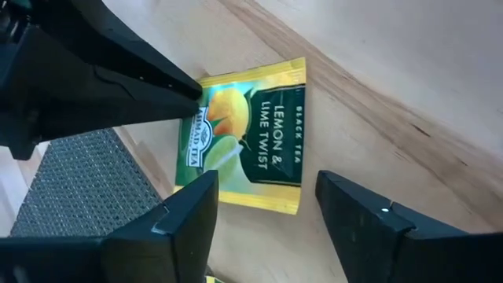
The gripper-frame move from the fingertips to the yellow-green tea sachet at (241, 137) is 0.6 inches to the left, 0.5 inches up and 1.0 inches forward.
